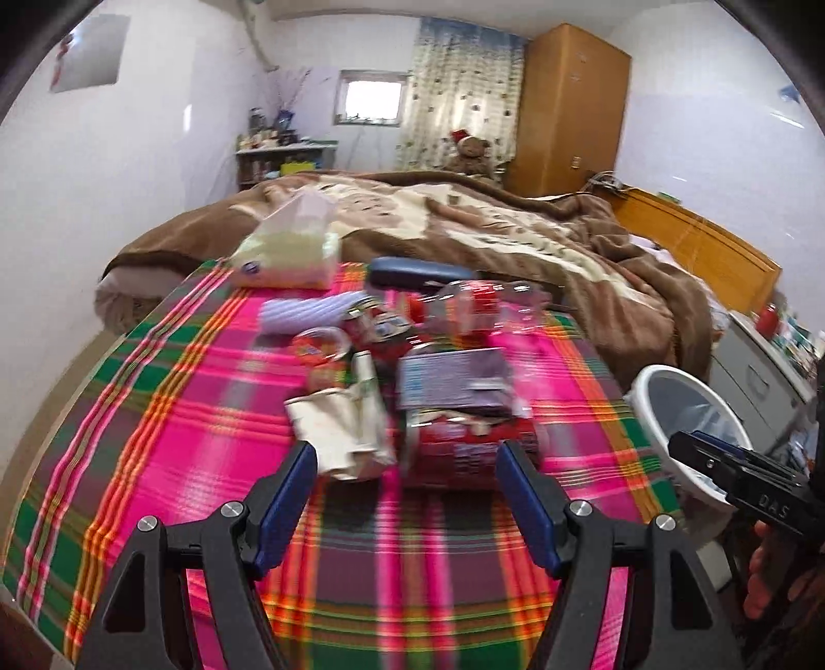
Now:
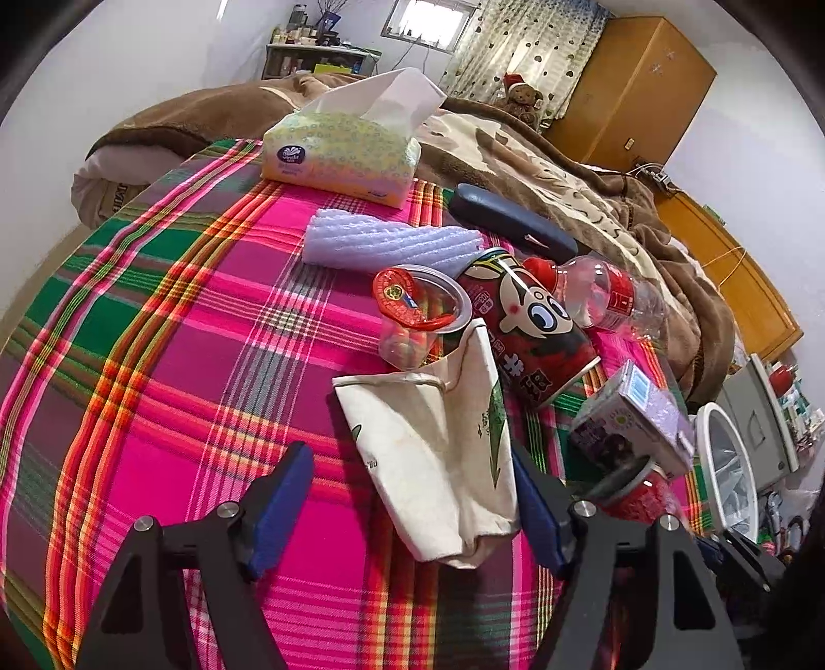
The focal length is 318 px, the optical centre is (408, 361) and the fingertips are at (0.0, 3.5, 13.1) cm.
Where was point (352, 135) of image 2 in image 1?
[286, 246]
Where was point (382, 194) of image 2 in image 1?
[314, 282]
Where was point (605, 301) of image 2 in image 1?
[465, 308]
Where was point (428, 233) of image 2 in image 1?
[329, 301]
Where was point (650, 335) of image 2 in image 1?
[550, 324]
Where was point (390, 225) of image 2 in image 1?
[309, 301]
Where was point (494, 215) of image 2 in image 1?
[398, 275]
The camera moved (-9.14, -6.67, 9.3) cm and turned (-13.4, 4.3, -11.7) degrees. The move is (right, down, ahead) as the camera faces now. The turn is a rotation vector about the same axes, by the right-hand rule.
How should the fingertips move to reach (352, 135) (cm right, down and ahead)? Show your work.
In image 1: (286, 246)
Lens distortion: too large to triangulate
Depth ~ 21.1 cm
Right of the camera ~ -4.6 cm
Down from the camera ~ -18.7 cm
From the fingertips = (right, down, depth) - fingertips = (-4.6, -18.7, 21.1) - (0.0, 3.5, 13.1) = (-4.6, -22.2, 8.0) cm
Between the fingers? no
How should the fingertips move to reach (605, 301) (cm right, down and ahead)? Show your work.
In image 1: (465, 308)
Lens distortion: too large to triangulate
Depth ~ 19.9 cm
Right of the camera ~ 14.5 cm
Down from the camera ~ -4.4 cm
From the fingertips = (right, down, depth) - fingertips = (14.5, -4.4, 19.9) - (0.0, 3.5, 13.1) = (14.5, -7.9, 6.8) cm
Between the fingers? no
